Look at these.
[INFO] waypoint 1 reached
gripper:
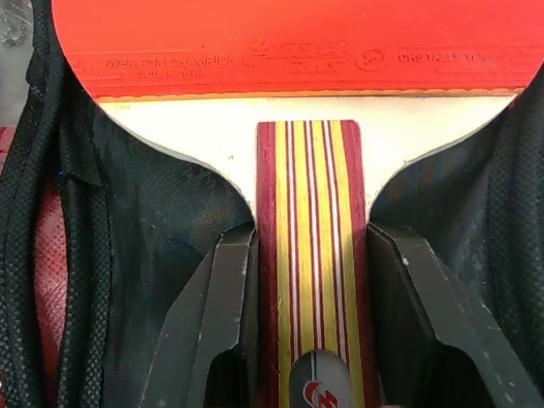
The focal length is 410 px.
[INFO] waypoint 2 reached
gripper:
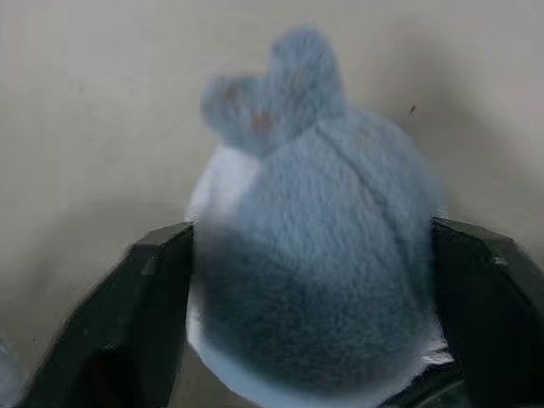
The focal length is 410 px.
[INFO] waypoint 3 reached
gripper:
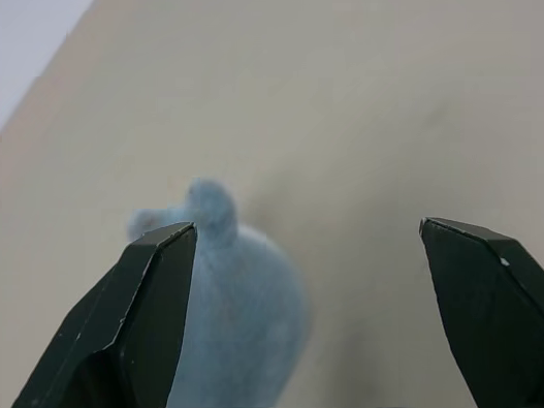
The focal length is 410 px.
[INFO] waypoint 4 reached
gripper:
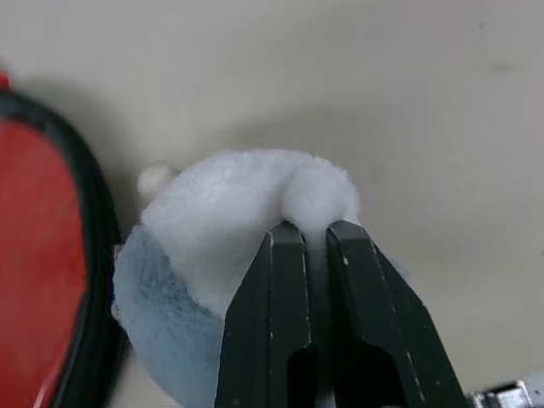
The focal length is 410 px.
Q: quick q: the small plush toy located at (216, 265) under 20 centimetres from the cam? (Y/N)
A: Y
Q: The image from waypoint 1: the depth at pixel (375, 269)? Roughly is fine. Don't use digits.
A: eight centimetres
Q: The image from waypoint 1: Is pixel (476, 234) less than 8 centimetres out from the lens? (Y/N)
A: N
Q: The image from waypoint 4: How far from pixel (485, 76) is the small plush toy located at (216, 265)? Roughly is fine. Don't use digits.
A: fifteen centimetres
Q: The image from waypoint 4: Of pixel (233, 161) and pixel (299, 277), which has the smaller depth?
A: pixel (299, 277)
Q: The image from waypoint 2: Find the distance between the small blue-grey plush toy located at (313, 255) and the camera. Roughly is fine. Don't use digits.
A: eight centimetres
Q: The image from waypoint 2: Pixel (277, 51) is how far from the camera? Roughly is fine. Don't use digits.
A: ten centimetres
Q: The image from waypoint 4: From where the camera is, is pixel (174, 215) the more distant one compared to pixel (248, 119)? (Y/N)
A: N
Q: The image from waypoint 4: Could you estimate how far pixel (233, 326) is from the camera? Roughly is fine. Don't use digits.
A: six centimetres
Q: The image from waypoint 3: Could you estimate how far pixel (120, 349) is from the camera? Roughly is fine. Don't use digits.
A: six centimetres
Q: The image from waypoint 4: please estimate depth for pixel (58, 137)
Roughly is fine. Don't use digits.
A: eighteen centimetres
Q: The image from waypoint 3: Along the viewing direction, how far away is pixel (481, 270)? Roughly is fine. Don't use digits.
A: eight centimetres
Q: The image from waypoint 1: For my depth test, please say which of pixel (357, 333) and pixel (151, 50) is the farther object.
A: pixel (151, 50)
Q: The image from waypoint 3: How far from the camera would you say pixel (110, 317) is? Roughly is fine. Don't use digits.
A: six centimetres
